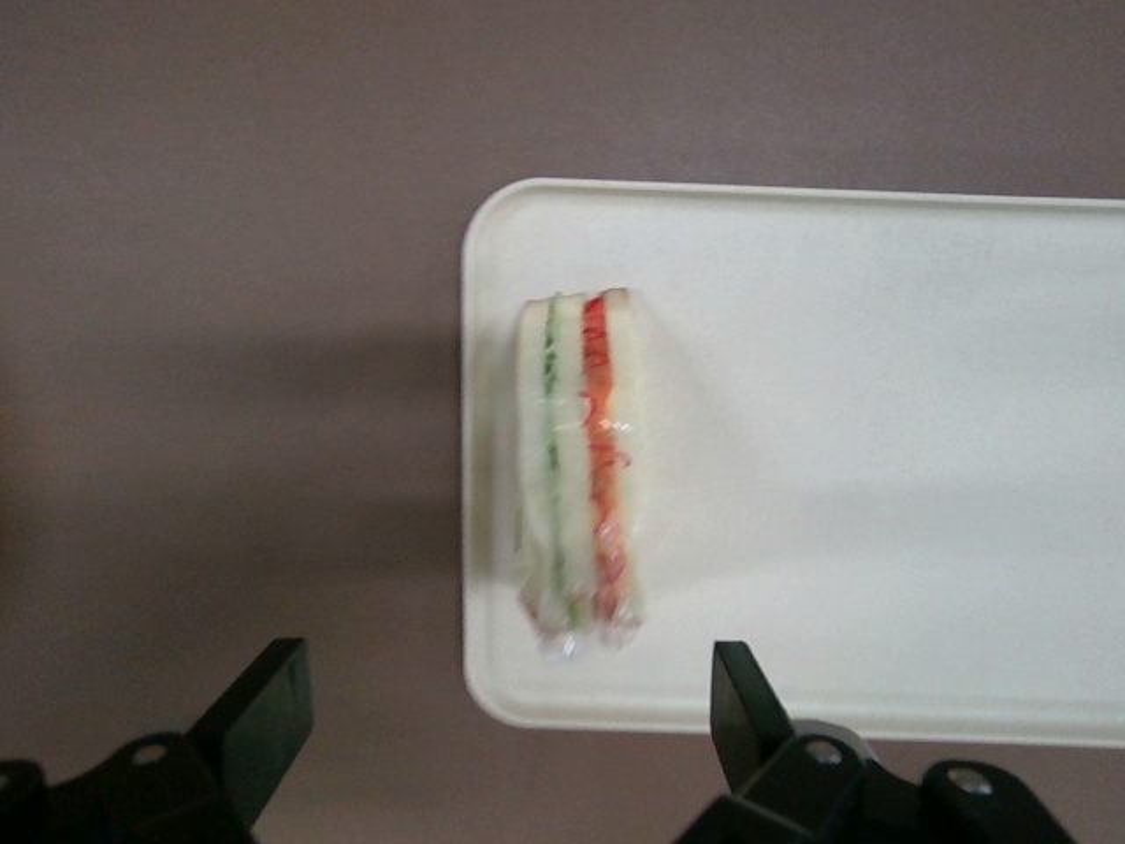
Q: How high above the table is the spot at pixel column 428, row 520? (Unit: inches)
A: ~0.0 inches.
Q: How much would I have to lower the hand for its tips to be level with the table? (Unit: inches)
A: ~6.7 inches.
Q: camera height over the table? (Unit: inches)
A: ~12.5 inches.
